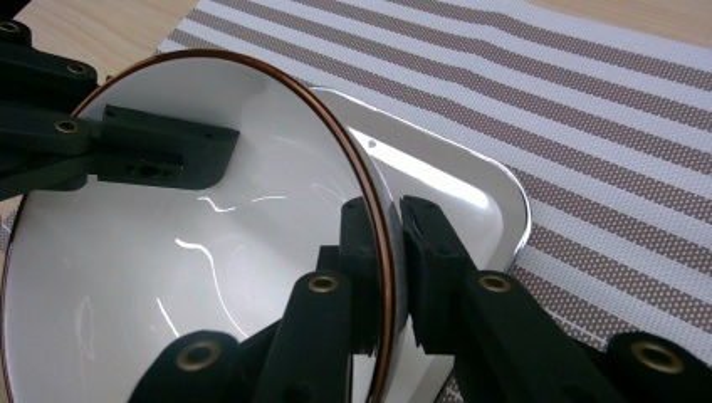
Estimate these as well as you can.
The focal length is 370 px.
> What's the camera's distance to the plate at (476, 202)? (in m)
The depth is 0.181 m.
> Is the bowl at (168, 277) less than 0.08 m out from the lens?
no
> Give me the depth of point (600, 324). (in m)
Around 0.153 m.
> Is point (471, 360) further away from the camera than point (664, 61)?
no
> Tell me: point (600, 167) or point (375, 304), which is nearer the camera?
Point (375, 304) is closer to the camera.
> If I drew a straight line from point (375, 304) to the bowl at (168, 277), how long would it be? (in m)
My estimate is 0.112 m.
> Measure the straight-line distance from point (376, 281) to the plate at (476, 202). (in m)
I'd say 0.123 m.
